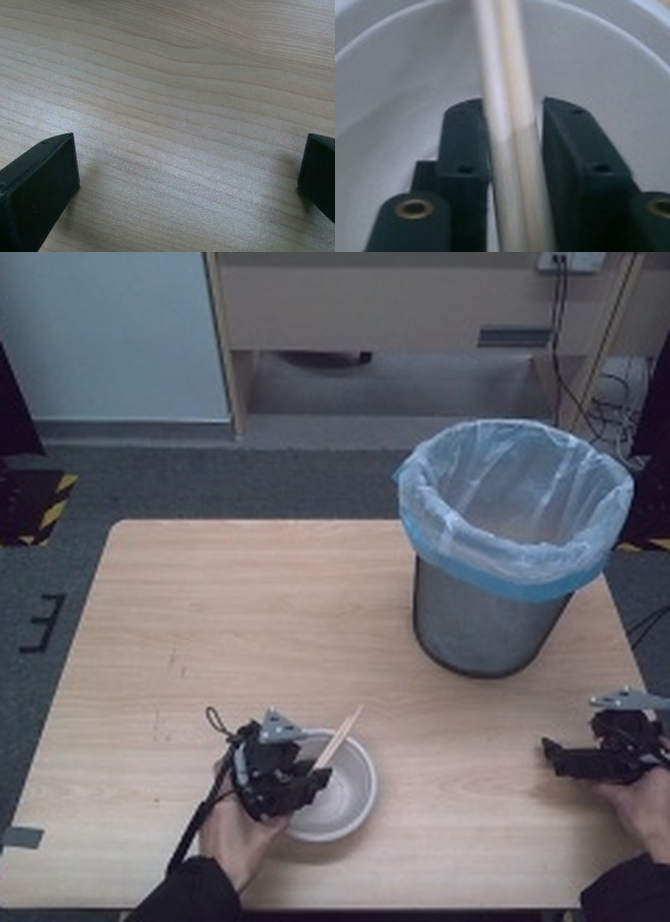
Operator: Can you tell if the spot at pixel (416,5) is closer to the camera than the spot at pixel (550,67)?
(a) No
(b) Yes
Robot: (b)
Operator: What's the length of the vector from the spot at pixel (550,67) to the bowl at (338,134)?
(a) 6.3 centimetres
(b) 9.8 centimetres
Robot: (a)
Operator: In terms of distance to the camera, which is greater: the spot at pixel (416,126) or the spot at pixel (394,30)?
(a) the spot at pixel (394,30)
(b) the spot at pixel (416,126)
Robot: (b)
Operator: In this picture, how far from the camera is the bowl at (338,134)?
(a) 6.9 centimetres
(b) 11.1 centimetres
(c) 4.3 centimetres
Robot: (b)
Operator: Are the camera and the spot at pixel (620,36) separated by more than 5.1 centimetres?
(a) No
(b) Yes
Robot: (b)
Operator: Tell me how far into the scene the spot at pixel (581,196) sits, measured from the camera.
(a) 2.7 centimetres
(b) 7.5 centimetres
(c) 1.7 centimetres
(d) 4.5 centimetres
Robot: (b)
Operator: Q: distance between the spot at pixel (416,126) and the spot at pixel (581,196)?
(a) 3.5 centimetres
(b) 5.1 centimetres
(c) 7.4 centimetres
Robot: (c)
